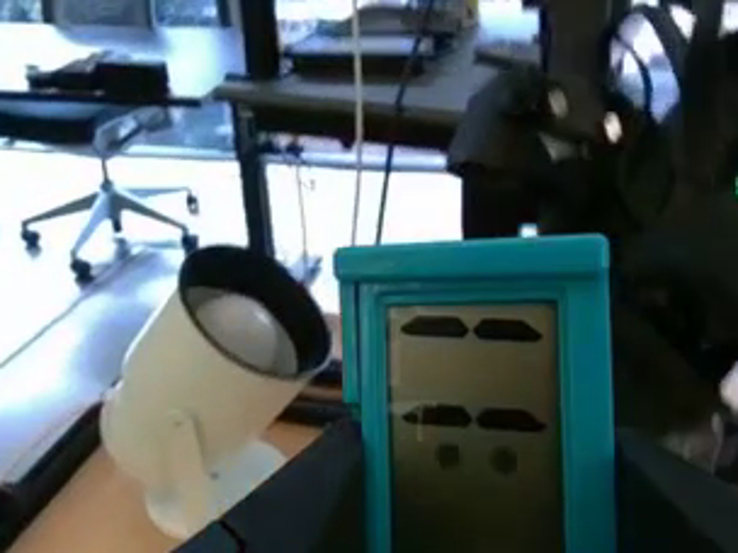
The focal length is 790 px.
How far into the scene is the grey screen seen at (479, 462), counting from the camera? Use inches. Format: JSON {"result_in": 3.9}
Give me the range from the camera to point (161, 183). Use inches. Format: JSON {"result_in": 129.2}
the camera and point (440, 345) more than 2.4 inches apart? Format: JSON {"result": true}
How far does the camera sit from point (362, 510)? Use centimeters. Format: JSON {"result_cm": 9.5}
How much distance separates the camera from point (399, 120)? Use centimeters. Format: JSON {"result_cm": 93.7}
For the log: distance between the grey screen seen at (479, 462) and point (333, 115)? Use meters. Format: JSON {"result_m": 0.904}
